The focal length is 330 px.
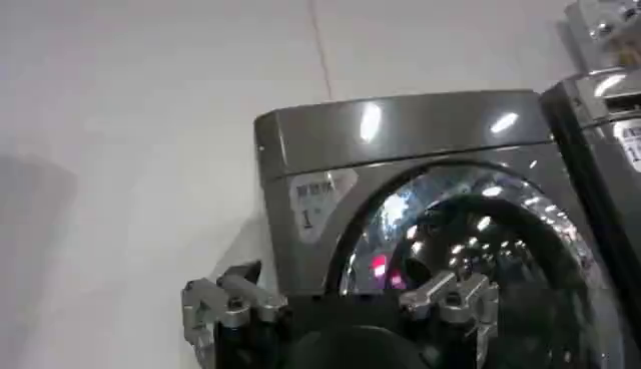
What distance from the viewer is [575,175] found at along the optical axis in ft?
2.632

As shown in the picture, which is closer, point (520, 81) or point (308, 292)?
point (308, 292)

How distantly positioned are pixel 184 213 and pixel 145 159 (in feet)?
0.848

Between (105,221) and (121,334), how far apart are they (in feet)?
1.288

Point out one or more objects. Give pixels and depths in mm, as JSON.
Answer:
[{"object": "door", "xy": [470, 252], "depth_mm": 659}]

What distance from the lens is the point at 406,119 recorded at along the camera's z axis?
0.679 metres

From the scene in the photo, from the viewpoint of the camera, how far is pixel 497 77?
1.906 meters

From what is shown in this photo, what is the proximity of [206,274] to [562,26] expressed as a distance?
2.627 meters

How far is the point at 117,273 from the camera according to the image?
3.726ft

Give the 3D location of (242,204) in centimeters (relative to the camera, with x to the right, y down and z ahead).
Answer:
(-31.0, 6.0, 130.5)

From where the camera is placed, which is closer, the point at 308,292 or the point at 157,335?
the point at 308,292

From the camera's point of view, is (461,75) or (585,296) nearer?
(585,296)

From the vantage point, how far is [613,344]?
0.599 m

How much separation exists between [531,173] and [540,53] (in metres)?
1.826

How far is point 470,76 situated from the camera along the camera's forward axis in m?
1.857

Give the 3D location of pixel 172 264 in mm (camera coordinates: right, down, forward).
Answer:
(-535, 271, 1186)

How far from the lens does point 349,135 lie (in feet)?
2.108

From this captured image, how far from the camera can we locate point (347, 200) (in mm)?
601
